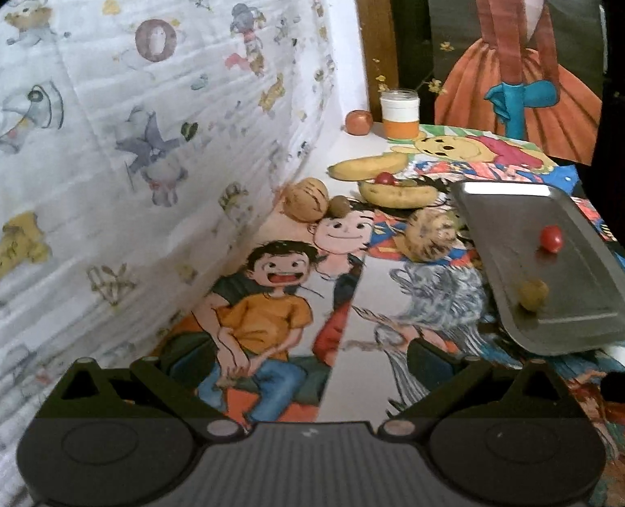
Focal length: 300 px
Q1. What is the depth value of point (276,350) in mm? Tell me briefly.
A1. Roughly 229 mm from the viewpoint.

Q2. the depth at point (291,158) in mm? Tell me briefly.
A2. 402 mm from the camera.

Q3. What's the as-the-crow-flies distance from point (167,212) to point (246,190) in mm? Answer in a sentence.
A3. The distance is about 106 mm.

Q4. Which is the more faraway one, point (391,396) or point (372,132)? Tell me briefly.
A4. Point (372,132), by depth.

